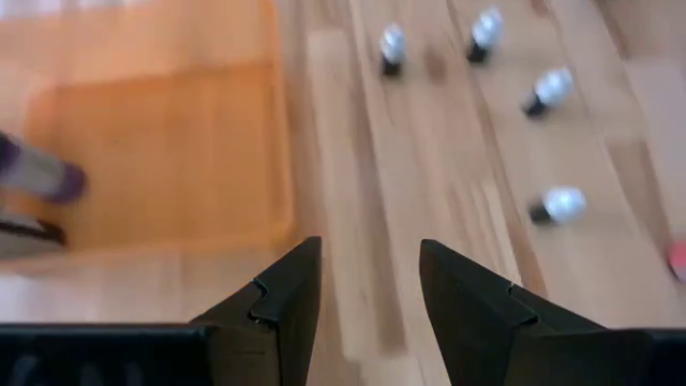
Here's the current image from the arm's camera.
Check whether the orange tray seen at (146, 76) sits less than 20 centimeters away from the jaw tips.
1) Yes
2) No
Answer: 2) No
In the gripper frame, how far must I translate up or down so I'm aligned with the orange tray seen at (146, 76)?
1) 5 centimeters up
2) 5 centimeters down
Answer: 1) 5 centimeters up
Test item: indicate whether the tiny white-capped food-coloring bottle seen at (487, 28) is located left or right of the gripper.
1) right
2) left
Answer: 1) right
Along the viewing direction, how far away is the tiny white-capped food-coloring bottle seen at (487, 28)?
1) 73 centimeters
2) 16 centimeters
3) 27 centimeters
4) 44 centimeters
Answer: 3) 27 centimeters
